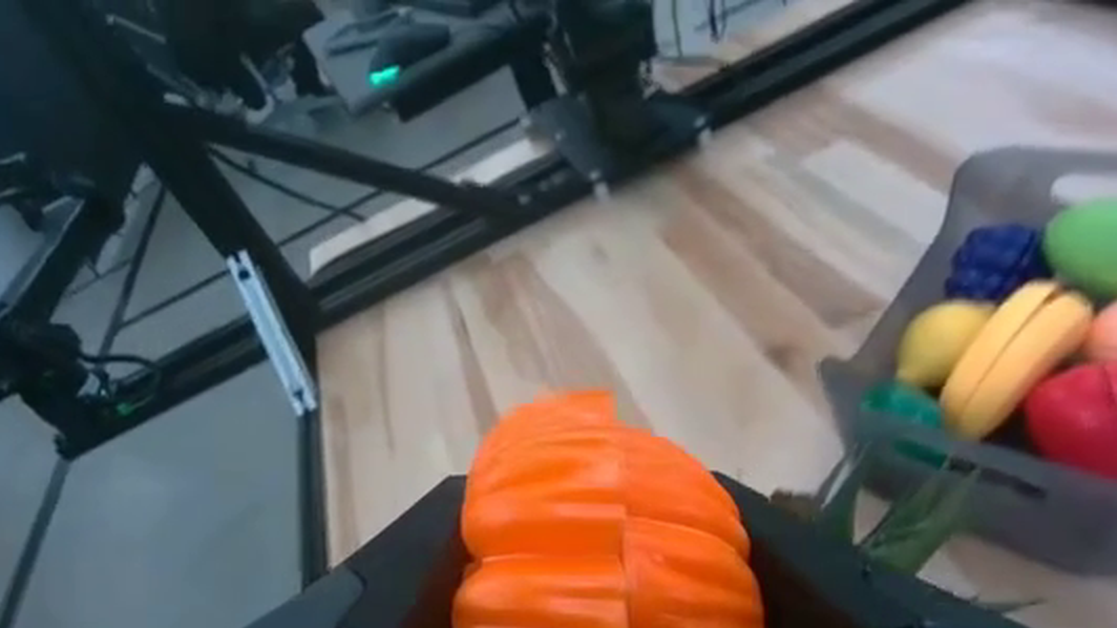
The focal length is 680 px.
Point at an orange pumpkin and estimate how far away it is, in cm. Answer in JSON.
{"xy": [607, 610], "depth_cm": 6.5}
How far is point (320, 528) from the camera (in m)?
0.483
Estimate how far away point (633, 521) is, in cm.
7.2
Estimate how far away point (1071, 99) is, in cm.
49.3
